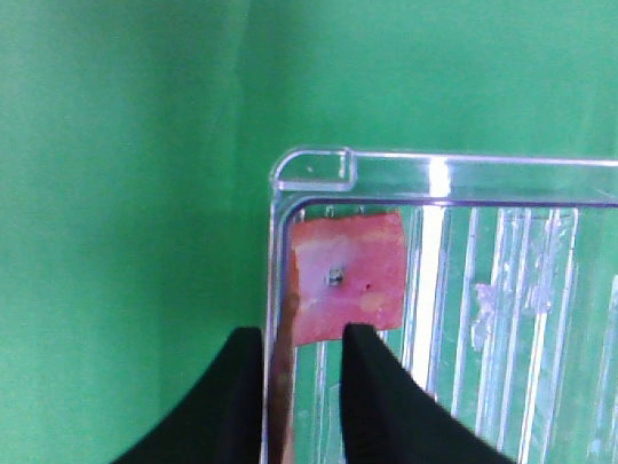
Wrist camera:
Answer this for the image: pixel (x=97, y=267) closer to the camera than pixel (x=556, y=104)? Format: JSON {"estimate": true}
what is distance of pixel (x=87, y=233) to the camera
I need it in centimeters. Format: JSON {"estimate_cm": 17.3}
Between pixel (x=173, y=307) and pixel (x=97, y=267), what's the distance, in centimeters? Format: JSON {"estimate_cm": 2.7}
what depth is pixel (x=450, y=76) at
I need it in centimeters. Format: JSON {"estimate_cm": 19.4}
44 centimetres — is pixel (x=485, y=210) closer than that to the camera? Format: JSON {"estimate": true}
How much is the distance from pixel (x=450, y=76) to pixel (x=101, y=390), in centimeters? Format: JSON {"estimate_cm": 15.6}
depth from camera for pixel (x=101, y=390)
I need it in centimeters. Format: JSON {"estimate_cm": 18.4}
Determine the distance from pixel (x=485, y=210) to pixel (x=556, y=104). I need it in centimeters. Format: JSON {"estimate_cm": 4.6}
